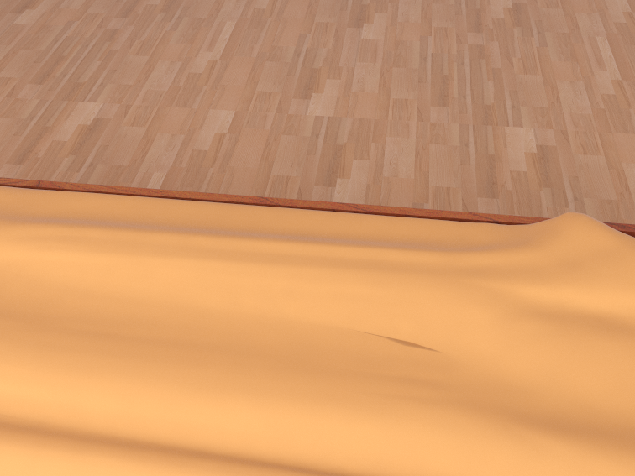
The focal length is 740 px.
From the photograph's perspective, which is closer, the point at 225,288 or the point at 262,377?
the point at 262,377

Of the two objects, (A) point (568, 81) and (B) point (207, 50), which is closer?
(A) point (568, 81)

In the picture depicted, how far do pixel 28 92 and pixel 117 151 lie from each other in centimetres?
42

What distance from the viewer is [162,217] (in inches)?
45.4

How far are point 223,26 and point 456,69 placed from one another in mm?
749

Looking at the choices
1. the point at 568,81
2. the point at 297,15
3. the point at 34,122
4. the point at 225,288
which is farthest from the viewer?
the point at 297,15

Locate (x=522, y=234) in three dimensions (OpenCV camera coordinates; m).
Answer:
(0.30, -0.01, 1.12)

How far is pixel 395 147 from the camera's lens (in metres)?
1.83

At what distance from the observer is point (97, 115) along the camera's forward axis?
1.95m

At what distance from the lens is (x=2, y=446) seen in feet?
2.66

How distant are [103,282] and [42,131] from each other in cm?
102

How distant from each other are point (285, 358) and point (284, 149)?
98 cm

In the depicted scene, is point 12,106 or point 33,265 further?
point 12,106

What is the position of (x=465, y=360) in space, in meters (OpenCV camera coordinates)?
(0.18, 0.15, 0.93)

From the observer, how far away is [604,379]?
911mm

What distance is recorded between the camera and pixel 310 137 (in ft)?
6.13

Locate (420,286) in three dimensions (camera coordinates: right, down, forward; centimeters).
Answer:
(14, 7, 101)

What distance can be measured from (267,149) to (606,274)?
0.99 metres

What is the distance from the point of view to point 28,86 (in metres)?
2.07

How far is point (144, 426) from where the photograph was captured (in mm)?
847

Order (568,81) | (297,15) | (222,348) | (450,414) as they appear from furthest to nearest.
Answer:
1. (297,15)
2. (568,81)
3. (222,348)
4. (450,414)

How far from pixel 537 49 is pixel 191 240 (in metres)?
1.50

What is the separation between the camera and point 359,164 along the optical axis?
1.78 m
